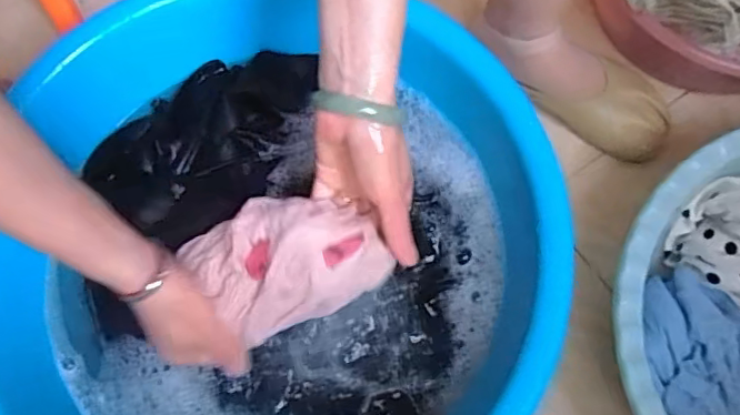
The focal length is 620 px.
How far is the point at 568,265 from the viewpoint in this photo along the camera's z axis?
18.72 inches

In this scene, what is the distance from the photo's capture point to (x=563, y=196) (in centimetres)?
48.8

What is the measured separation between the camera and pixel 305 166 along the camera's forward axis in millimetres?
602

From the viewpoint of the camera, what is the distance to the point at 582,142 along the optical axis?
2.214 feet

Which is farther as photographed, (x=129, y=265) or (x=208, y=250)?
(x=208, y=250)

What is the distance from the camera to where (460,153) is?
587mm

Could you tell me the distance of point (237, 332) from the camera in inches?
19.06

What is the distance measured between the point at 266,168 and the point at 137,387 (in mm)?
226

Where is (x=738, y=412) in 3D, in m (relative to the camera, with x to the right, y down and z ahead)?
(0.314, 0.175, 0.529)

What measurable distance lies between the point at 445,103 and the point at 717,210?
0.266 meters

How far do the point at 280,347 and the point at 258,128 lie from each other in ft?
0.688

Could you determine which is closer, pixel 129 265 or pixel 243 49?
pixel 129 265

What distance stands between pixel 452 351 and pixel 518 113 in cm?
21.1

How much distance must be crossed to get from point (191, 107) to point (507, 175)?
311 mm

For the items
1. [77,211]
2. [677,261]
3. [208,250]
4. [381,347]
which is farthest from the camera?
[677,261]

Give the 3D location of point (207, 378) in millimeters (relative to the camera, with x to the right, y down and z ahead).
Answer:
(-142, 150, 543)

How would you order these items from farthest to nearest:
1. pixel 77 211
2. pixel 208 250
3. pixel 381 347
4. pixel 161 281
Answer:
pixel 381 347, pixel 208 250, pixel 161 281, pixel 77 211

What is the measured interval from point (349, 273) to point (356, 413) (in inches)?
5.68

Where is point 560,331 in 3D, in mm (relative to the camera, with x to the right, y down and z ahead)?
(142, 92, 463)

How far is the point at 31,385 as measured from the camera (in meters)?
0.501

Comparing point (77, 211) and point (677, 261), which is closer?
point (77, 211)

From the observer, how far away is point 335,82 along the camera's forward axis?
1.335 ft

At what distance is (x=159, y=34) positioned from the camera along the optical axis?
584 mm
